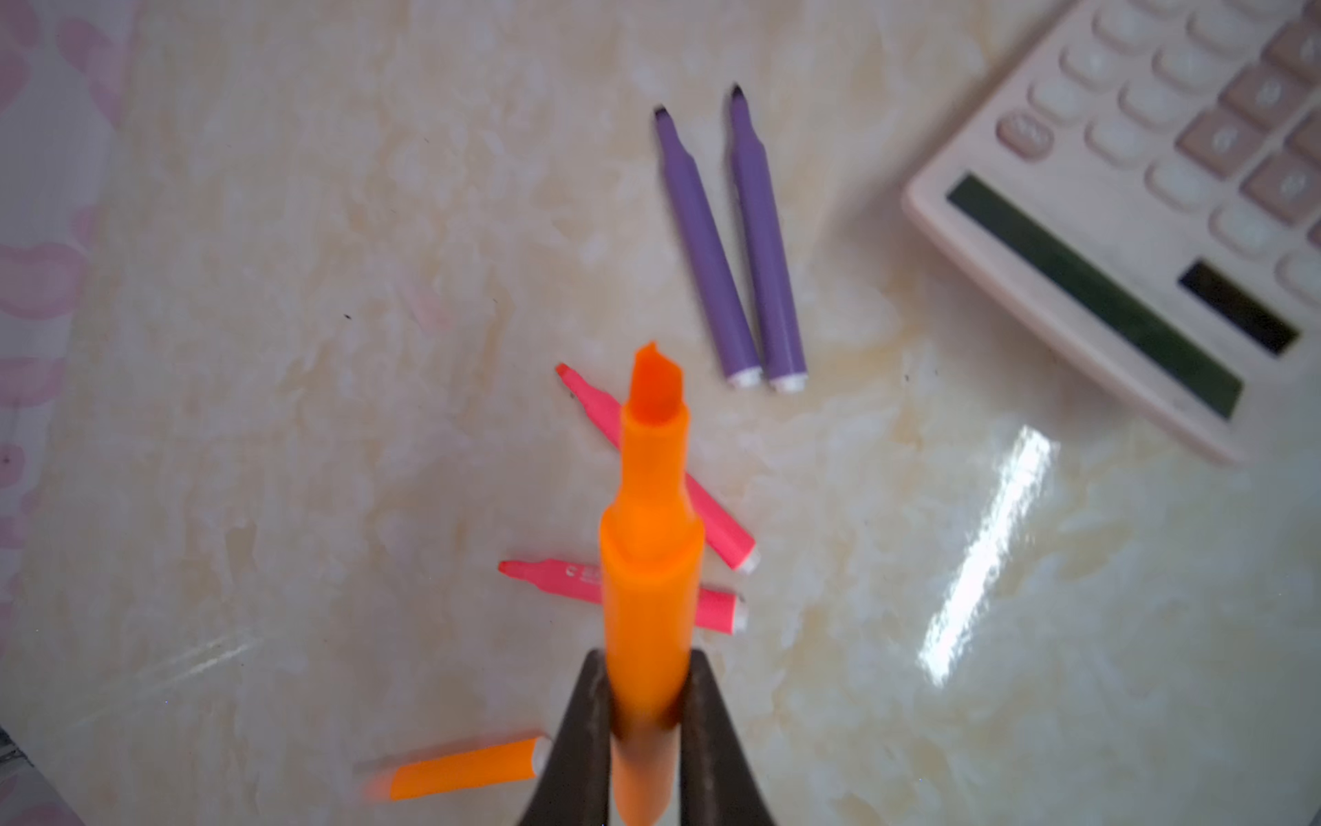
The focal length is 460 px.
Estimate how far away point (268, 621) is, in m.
0.291
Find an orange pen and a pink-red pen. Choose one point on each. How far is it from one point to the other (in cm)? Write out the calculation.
Orange pen: at (635, 646), depth ≈ 7.1 cm
Pink-red pen: at (561, 577), depth ≈ 21.9 cm
Offset in the image plane ≈ 5.4 cm
Depth offset = 21.9 - 7.1 = 14.8 cm
Distance = sqrt(offset in the image plane^2 + depth offset^2) = sqrt(5.4^2 + 14.8^2) = 15.8 cm
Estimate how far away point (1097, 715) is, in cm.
16.9
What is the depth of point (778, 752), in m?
0.202
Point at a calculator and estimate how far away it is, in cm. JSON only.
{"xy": [1121, 193], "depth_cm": 14.5}
